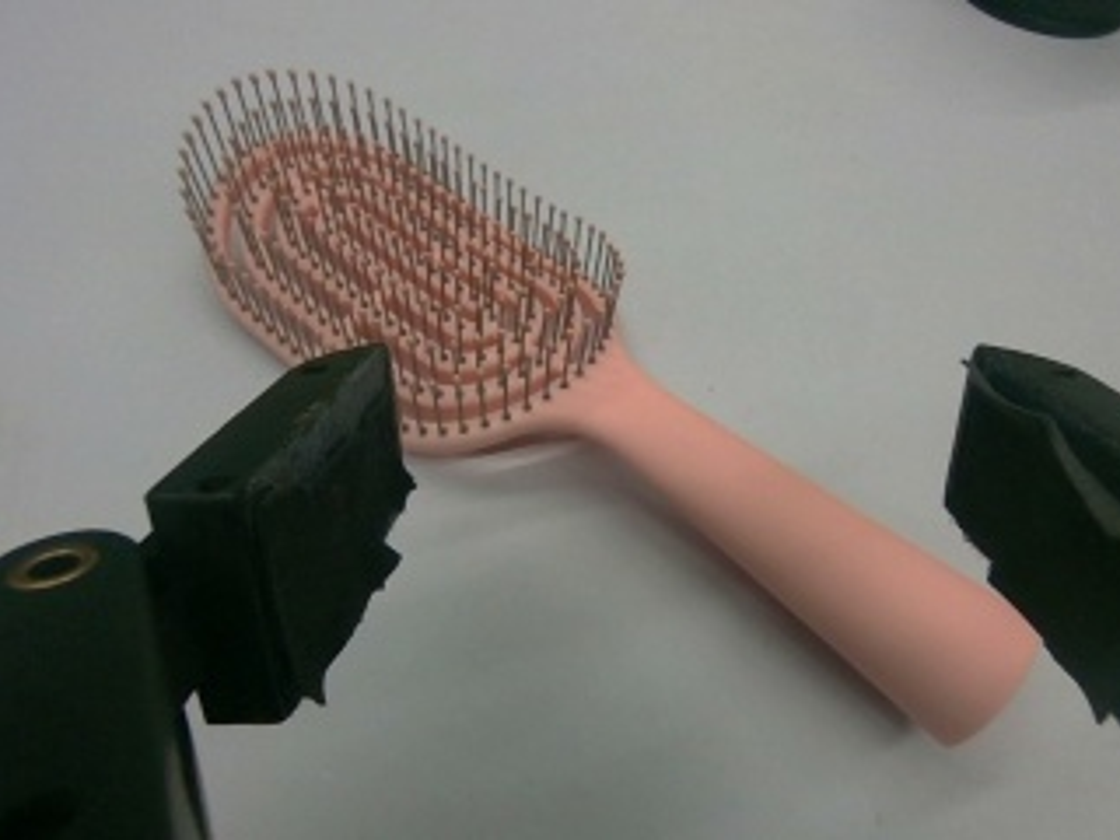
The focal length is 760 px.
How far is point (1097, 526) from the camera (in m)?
0.08
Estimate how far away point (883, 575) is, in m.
0.15
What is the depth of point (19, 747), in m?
0.05
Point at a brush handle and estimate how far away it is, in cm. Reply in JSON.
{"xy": [922, 628], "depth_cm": 14.2}
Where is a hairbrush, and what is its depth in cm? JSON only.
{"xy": [376, 239], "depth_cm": 20.4}
